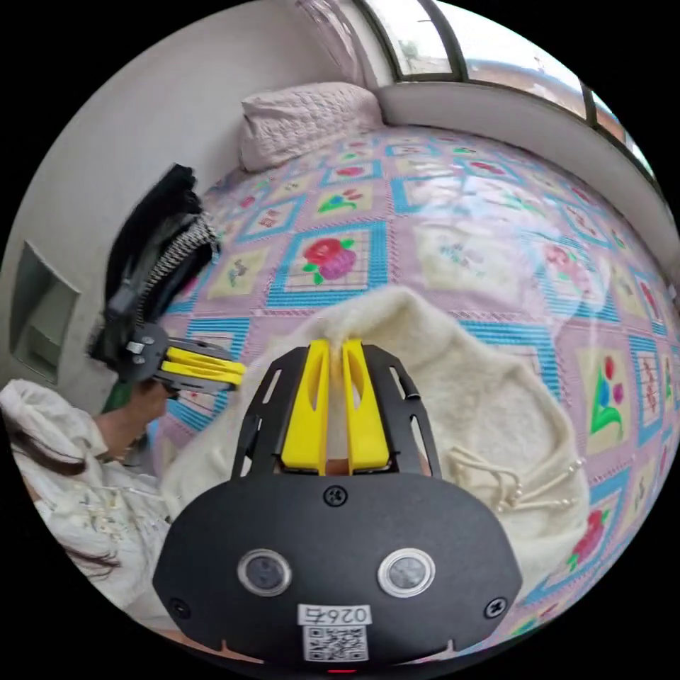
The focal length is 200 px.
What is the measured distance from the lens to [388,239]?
389 mm

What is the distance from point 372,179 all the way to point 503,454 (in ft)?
2.572

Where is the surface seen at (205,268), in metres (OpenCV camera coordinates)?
(-0.482, -0.273, 0.595)

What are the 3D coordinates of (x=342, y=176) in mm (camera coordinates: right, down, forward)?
(8, -646, 613)

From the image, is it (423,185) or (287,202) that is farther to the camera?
(287,202)

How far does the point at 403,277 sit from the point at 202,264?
693 millimetres

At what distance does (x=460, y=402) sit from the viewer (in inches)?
8.18

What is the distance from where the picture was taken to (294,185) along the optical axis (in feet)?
2.331

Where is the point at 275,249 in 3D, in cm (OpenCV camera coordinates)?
(-17.5, -25.9, 49.5)

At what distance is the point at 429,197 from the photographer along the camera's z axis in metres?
0.421

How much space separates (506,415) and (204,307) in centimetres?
68.4

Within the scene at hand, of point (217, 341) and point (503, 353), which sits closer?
point (503, 353)

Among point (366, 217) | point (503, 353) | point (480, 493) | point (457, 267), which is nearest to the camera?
point (480, 493)

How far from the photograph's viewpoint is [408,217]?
405 mm

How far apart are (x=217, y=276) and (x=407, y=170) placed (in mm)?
739

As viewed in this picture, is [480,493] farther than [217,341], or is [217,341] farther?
[217,341]

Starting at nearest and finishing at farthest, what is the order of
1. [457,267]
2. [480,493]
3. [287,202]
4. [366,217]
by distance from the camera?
[480,493] → [457,267] → [366,217] → [287,202]

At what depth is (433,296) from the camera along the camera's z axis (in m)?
0.303

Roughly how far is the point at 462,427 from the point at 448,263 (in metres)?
0.280

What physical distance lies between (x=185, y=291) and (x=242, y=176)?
1.313 metres

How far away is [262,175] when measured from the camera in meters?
1.020

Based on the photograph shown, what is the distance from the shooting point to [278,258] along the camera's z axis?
469 millimetres

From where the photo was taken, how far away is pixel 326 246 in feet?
1.421
